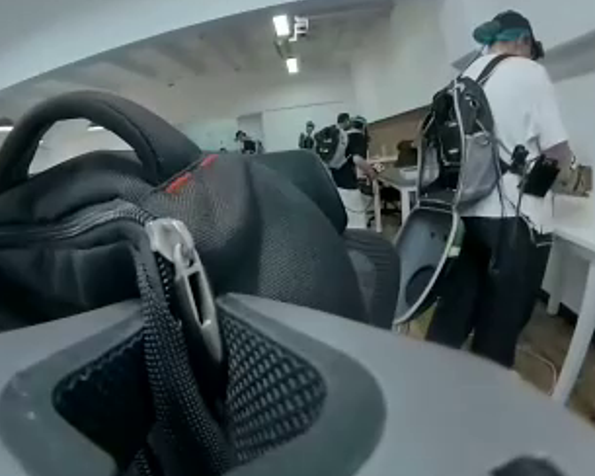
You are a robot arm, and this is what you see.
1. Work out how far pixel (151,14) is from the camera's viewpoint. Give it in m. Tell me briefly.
About 1.6 m.
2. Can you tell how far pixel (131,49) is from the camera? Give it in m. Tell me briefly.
1.8 m from the camera.
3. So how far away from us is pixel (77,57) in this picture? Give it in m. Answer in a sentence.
It's 1.7 m away.
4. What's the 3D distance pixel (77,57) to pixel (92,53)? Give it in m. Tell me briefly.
Best guess: 0.2 m.
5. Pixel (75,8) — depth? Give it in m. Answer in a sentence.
Pixel (75,8) sits about 1.6 m away.
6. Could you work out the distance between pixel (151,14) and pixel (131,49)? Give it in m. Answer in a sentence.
They're about 0.4 m apart.
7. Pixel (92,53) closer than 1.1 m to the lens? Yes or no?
No
